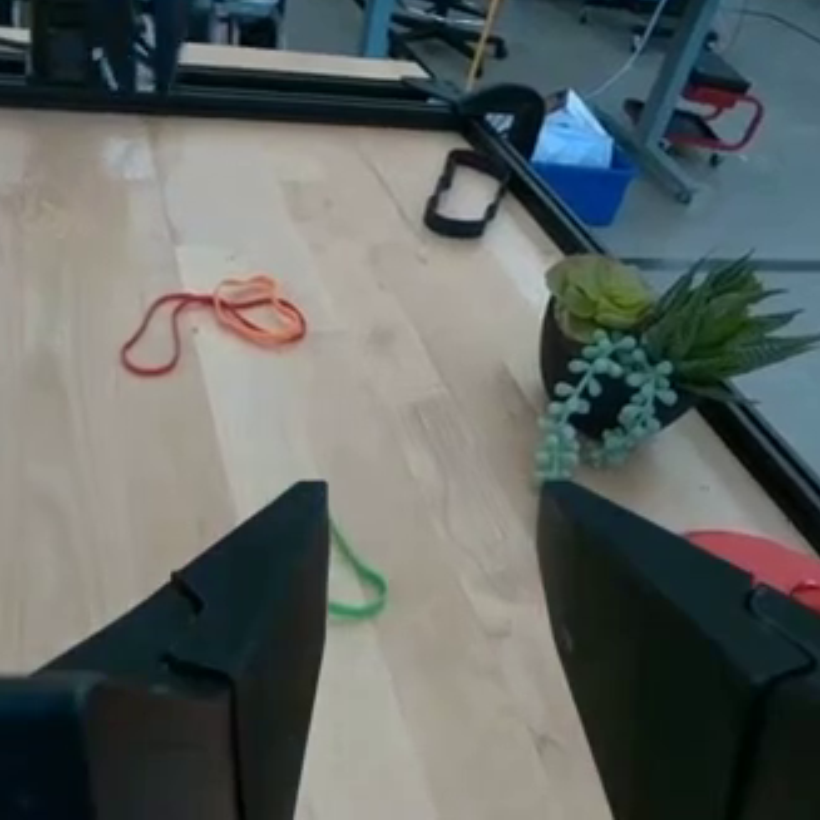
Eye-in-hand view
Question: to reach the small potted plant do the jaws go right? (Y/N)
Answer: Y

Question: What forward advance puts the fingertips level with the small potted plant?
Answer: The small potted plant is 29.7 centimetres ahead.

